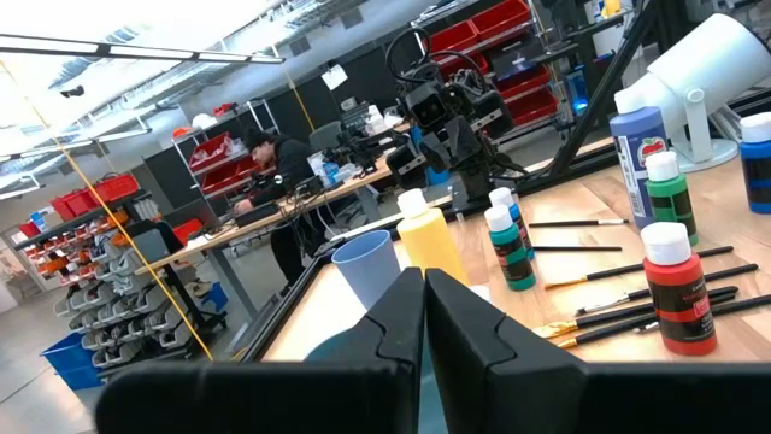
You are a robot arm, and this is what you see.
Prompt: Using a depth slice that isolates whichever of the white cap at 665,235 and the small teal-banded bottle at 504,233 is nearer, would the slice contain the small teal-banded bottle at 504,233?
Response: no

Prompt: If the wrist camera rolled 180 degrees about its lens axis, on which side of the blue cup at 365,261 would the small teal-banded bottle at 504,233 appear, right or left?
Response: left

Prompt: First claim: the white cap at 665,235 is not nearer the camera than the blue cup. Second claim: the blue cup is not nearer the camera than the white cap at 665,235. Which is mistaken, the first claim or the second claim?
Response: the first claim

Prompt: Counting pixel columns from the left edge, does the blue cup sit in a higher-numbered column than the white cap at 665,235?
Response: no

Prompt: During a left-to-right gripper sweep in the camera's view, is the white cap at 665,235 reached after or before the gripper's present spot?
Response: after

